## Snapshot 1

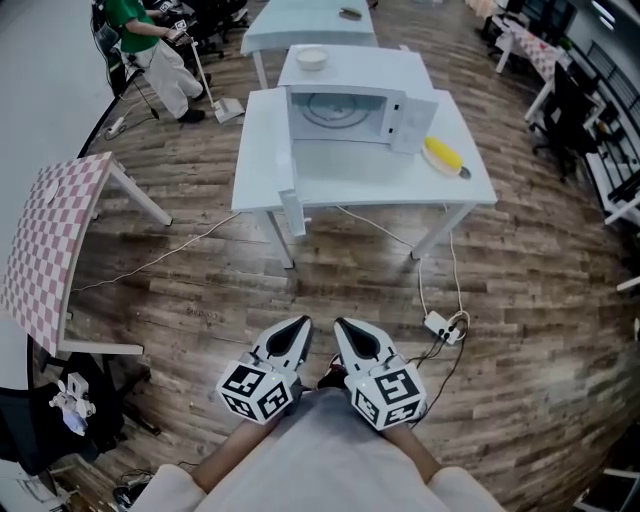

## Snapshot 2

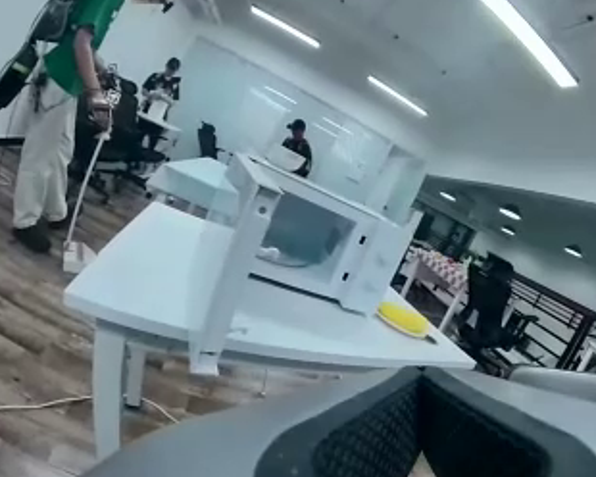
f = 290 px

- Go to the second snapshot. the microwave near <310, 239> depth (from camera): 2.9 ft
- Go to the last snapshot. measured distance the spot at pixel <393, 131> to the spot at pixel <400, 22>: 7.3 ft
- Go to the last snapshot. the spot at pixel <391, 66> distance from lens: 16.5 ft
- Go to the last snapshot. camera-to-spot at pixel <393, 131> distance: 18.1 ft
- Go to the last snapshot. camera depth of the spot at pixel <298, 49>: 17.0 ft
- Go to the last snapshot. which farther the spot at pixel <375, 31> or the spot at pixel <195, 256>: The spot at pixel <375, 31>
